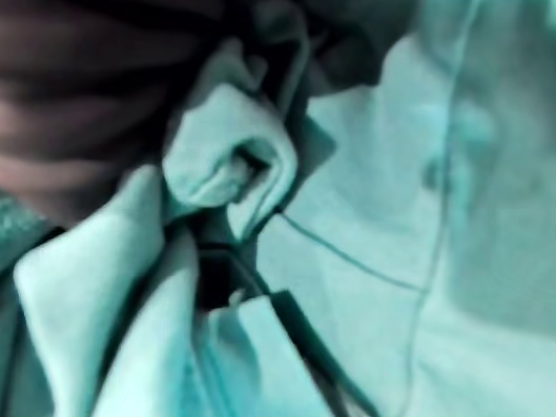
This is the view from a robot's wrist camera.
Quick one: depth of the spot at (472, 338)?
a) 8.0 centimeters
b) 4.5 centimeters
a
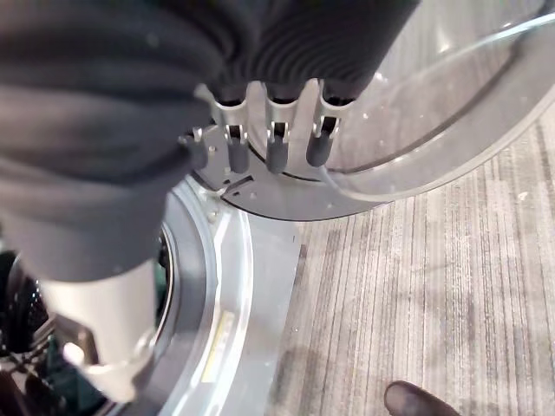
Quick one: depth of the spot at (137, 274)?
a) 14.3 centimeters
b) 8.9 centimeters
b
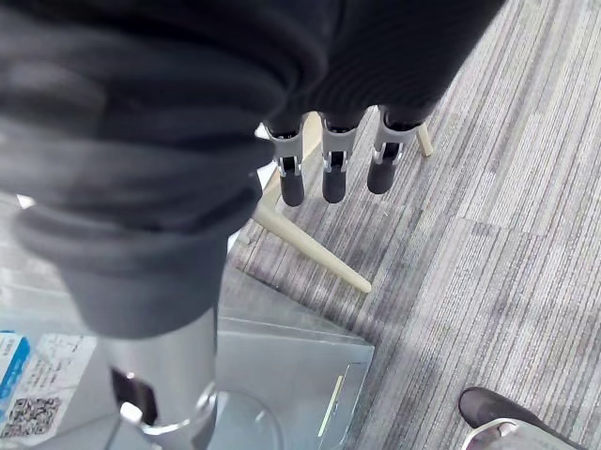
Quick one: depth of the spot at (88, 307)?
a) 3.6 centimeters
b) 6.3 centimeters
b
